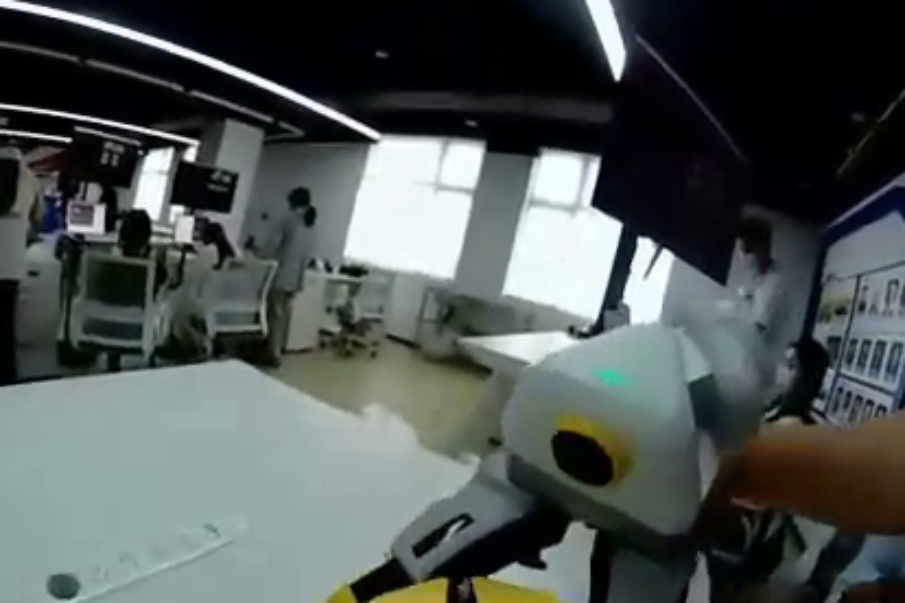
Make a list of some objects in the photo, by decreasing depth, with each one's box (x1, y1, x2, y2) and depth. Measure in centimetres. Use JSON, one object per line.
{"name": "office chair", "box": [334, 275, 391, 356], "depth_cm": 476.1}
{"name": "office chair", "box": [203, 258, 278, 345], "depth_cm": 283.8}
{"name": "white desk", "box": [457, 332, 577, 376], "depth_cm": 228.6}
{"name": "office chair", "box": [70, 251, 157, 371], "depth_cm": 195.8}

